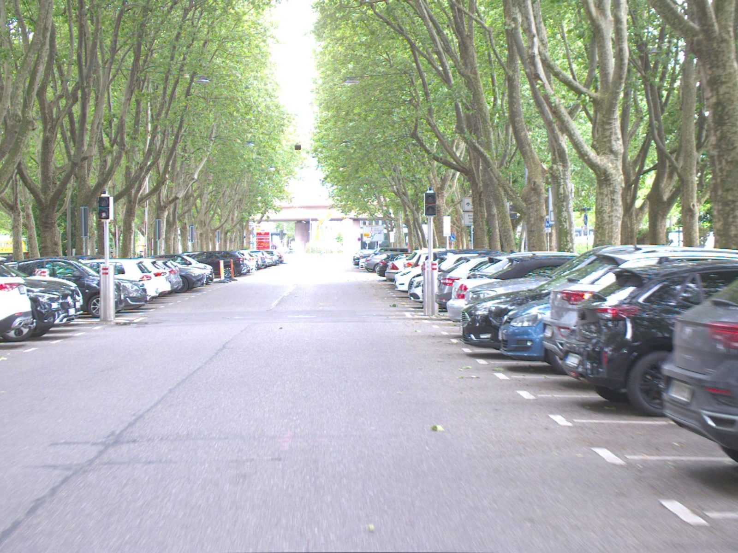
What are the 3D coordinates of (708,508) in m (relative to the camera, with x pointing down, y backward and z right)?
(1.37, -9.38, 2.01)

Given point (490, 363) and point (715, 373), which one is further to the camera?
point (490, 363)

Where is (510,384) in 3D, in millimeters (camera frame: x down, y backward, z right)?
(1217, -17945, 1603)

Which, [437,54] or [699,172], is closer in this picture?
[699,172]

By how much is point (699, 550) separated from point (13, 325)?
20.3 meters

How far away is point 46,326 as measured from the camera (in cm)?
2756

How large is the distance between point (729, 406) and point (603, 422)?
444 cm

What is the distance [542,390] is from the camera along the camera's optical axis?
56.6 feet

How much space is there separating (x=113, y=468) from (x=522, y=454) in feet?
9.89

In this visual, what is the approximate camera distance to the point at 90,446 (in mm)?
12523

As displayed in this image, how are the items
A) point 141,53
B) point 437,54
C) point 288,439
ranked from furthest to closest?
point 141,53 → point 437,54 → point 288,439

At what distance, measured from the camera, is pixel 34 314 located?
88.8 ft

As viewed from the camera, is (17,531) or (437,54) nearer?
(17,531)

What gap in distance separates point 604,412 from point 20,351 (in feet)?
44.0

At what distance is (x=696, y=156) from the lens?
208 feet

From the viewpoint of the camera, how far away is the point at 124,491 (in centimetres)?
996

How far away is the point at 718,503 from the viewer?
9.52 m

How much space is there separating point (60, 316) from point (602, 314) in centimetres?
1644

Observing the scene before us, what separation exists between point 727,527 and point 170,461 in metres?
4.48

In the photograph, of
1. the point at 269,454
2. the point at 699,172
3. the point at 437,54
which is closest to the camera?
the point at 269,454

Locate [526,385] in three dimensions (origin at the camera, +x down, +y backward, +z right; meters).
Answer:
(1.22, -17.86, 1.78)

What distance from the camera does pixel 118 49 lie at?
237 ft

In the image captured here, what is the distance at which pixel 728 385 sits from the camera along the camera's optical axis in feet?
31.6
